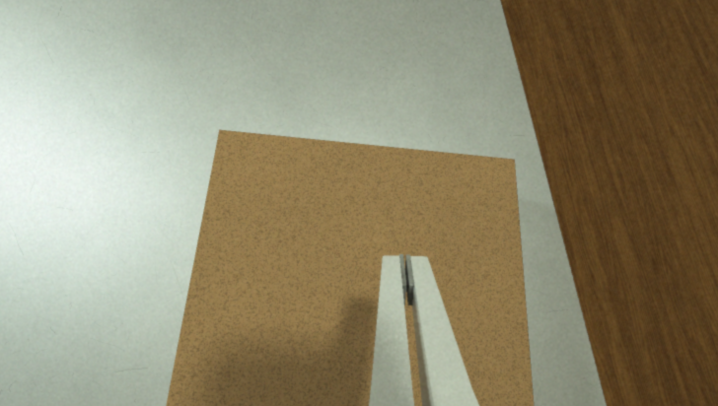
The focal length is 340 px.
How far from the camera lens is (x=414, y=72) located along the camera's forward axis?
0.33 metres

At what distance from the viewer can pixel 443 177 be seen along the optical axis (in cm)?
23.5

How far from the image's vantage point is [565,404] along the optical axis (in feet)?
0.84

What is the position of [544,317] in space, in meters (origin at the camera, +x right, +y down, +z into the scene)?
(0.157, 0.096, 0.275)

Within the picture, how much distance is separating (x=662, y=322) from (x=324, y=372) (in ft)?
4.17

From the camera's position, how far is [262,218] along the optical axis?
8.54 inches

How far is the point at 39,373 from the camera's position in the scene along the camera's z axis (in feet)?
0.78

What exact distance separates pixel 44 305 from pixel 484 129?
377mm

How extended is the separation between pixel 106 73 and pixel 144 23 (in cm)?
6.0

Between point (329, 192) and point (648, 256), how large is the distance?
4.191ft

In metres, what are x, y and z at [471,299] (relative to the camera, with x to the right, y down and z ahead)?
(0.073, 0.061, 0.213)

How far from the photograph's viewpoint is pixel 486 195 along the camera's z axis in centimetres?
23.4

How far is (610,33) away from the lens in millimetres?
1303

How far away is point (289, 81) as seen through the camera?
12.53 inches

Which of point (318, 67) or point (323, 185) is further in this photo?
point (318, 67)

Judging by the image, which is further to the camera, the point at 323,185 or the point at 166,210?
the point at 166,210
